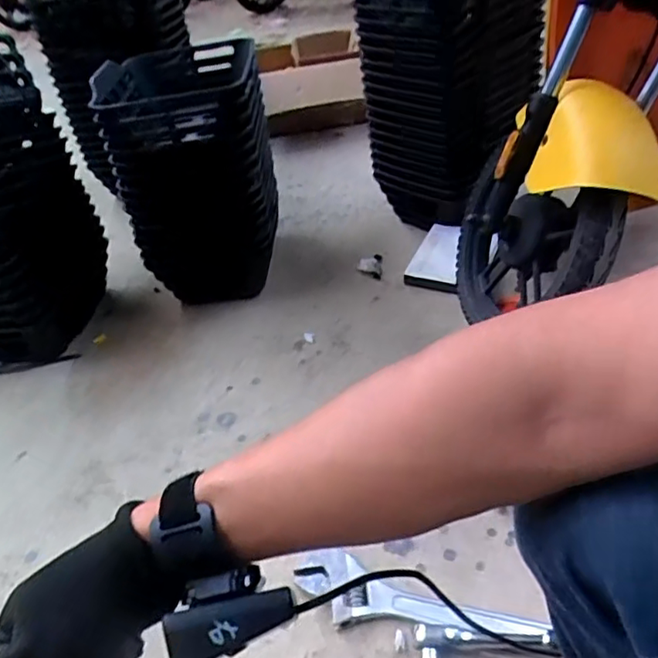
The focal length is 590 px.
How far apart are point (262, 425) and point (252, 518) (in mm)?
659

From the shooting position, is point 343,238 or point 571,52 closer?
point 571,52

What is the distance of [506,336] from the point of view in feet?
0.842

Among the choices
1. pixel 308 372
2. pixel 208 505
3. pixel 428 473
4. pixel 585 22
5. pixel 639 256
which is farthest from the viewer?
pixel 639 256

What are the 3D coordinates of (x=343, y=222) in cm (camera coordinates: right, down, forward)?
(3.6, -27.1, 149.9)

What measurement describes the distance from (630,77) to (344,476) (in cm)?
97.1

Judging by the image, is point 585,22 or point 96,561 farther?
point 585,22

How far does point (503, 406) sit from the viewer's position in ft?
0.832

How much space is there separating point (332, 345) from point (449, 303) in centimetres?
26.2

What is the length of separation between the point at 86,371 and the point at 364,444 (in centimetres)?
93.8

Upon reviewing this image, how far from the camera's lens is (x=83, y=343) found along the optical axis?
1.160 metres

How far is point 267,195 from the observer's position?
1114 mm

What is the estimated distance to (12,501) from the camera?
0.904 metres

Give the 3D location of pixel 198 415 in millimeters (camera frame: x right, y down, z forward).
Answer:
(-220, 147, 992)

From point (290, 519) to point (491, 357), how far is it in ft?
0.427

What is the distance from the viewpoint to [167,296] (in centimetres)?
123.6

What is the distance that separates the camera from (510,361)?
0.821 ft

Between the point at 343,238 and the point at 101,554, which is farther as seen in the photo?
the point at 343,238

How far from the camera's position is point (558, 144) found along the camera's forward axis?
899mm

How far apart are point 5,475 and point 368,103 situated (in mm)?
992

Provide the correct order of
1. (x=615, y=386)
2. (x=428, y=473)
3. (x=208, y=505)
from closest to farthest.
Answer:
(x=615, y=386), (x=428, y=473), (x=208, y=505)

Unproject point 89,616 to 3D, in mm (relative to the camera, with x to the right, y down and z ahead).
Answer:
(-126, 152, 309)

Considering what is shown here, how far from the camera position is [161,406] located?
3.250 feet
